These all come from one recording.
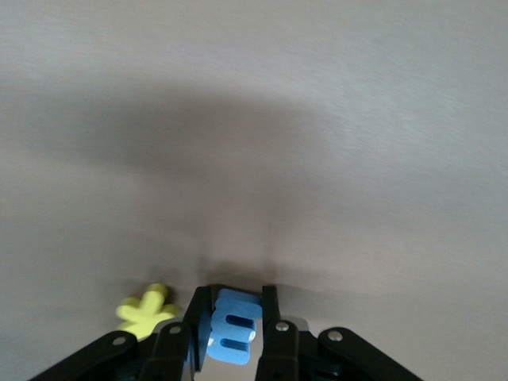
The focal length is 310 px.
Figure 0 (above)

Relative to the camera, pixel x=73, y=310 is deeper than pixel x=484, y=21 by 0.04 m.
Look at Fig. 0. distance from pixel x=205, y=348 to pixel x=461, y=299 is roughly 0.13 m
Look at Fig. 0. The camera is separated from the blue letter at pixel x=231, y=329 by 0.15 m.
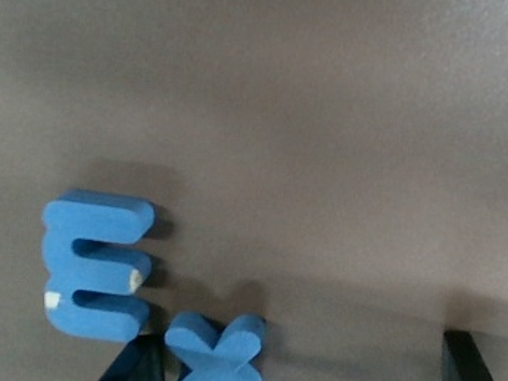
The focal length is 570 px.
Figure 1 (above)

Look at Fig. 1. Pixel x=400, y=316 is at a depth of 0.14 m.
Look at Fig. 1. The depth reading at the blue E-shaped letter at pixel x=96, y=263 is 0.15 m.
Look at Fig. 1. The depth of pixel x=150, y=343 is 0.15 m.
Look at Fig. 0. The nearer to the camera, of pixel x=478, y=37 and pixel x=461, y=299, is pixel x=478, y=37.
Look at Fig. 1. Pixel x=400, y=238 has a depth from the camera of 0.14 m.
